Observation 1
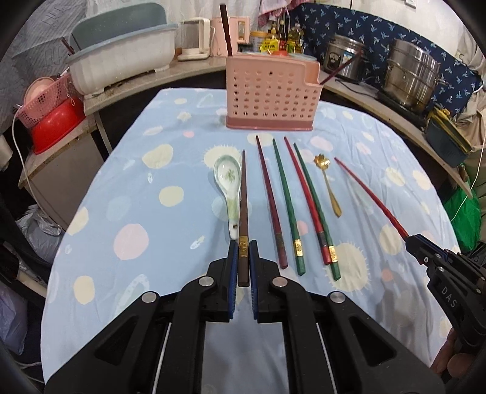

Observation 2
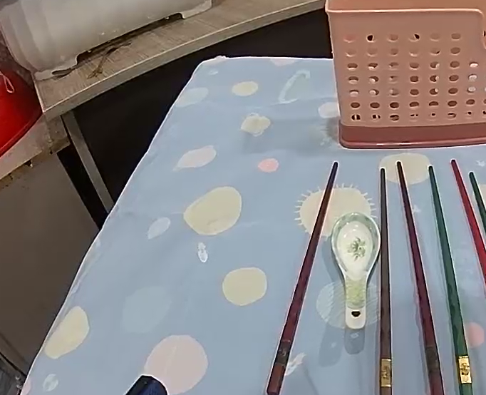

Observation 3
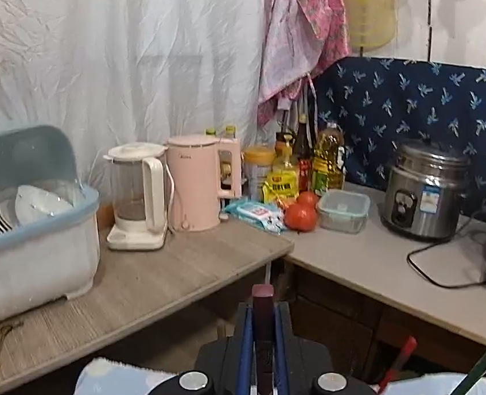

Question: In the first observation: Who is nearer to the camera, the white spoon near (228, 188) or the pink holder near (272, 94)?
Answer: The white spoon.

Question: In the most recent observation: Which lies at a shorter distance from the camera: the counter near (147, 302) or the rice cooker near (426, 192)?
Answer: The counter.

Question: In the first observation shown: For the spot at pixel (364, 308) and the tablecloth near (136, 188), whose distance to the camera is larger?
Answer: The tablecloth near (136, 188).

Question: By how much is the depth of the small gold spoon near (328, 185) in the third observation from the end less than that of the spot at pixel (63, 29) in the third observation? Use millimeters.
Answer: 402 mm.

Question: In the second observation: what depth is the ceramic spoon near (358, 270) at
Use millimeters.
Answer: 307 mm.

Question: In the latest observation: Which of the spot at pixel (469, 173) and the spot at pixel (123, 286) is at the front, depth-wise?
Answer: The spot at pixel (123, 286).

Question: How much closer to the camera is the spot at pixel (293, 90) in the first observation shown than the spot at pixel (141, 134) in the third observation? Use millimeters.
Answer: 632 mm.

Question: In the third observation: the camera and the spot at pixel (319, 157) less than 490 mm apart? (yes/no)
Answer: No.

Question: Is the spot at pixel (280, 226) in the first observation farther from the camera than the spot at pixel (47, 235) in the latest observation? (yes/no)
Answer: No.

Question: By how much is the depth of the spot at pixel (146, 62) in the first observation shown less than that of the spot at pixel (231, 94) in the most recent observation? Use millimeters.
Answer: 681 mm.

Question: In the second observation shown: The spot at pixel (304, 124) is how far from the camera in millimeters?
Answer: 482 mm.

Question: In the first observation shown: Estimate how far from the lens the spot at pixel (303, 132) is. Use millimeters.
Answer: 352 mm.

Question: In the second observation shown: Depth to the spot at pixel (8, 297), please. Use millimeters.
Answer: 710 mm.

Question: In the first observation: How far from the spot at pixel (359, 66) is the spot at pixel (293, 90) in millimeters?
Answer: 822 mm.

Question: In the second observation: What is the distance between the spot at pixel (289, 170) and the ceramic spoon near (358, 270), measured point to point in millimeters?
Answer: 143 mm.

